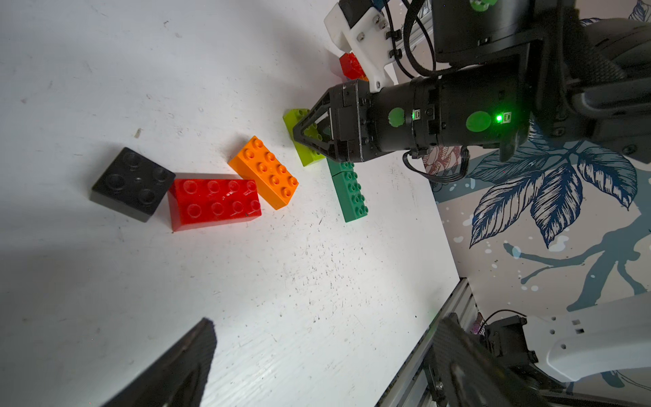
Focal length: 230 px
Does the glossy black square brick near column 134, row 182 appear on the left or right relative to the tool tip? Easy: left.
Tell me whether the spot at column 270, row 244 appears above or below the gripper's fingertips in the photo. In the photo, the spot at column 270, row 244 is above the gripper's fingertips.
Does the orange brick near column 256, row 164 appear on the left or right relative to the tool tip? Easy: left.
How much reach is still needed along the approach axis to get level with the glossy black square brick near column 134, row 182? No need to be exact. Approx. 67 millimetres.
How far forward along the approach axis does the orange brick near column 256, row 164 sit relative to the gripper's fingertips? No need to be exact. About 139 millimetres along the axis.
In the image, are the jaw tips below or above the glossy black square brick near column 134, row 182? The jaw tips appear below the glossy black square brick near column 134, row 182 in the image.
